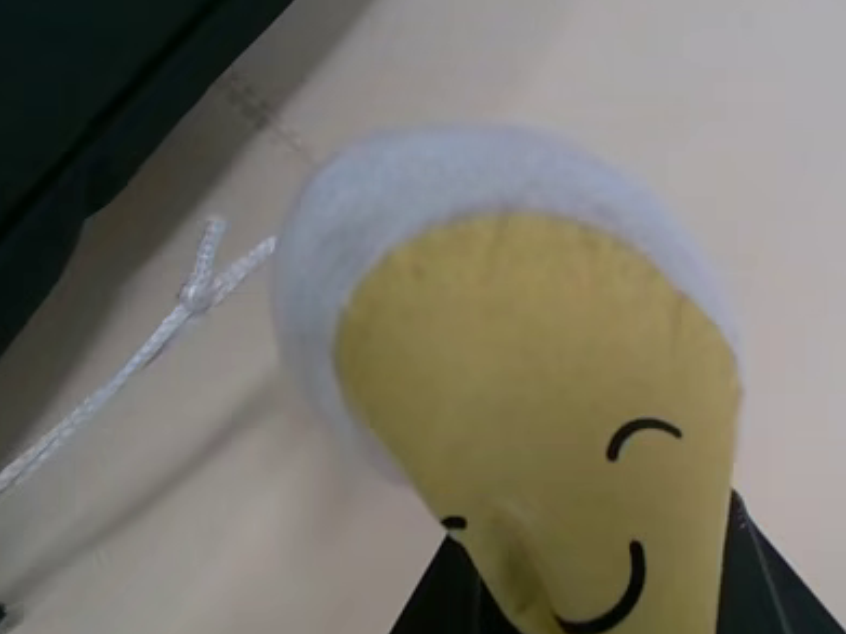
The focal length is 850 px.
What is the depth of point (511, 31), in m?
0.179
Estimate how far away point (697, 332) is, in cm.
6.1
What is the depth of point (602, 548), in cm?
5.7
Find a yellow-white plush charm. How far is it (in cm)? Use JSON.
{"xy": [496, 308], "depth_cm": 5.8}
